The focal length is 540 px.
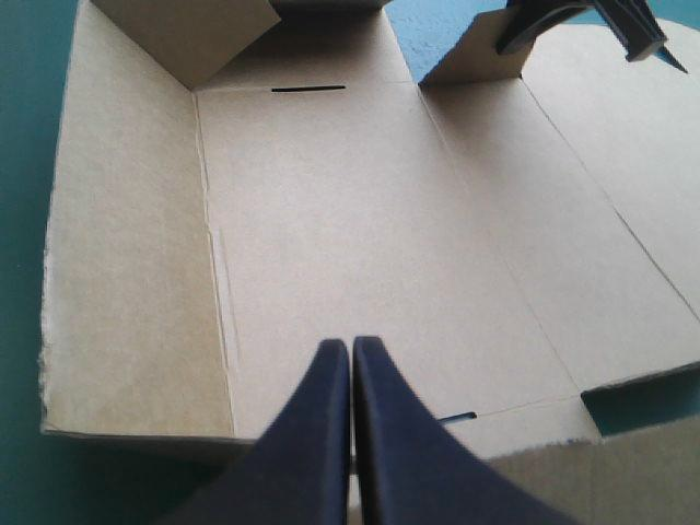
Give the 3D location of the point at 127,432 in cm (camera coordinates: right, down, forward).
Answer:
(-8.0, 7.2, 19.9)

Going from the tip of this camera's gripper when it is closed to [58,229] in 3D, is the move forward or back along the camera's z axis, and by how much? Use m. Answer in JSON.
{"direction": "forward", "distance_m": 0.098}

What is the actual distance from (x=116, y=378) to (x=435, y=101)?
13.42 inches

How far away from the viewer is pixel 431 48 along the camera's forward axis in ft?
1.68

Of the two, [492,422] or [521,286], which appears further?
[521,286]

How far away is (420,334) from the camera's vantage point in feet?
1.01

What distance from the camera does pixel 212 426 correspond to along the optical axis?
0.835ft

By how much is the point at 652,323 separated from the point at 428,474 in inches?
12.39

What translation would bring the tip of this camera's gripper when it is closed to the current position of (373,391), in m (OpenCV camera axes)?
(0.003, -0.005, -0.029)

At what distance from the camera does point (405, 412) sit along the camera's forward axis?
84mm

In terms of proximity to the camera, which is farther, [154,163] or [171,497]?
[154,163]

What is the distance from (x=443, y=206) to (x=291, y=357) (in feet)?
0.51

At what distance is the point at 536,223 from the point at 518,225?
13 millimetres

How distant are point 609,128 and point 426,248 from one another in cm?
22.3

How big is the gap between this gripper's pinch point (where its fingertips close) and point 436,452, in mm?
48

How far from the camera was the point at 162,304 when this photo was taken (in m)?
0.26

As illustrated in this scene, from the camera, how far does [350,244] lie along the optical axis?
1.127 ft

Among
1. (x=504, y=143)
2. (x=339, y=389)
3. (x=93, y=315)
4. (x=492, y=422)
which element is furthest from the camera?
(x=504, y=143)

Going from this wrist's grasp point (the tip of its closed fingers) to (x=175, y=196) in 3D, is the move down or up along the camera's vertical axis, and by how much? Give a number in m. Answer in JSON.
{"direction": "up", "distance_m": 0.055}

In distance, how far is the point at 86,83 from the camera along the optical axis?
289mm

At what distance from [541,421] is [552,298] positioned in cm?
8.2

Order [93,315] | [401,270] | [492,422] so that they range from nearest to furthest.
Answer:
[93,315]
[492,422]
[401,270]

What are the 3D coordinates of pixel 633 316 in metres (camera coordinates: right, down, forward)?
(0.174, 0.049, 0.331)

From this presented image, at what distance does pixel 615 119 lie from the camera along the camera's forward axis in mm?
466

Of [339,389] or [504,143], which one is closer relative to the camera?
[339,389]

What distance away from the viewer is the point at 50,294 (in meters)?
0.20

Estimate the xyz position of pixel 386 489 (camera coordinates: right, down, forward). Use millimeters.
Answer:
(5, 30, 65)
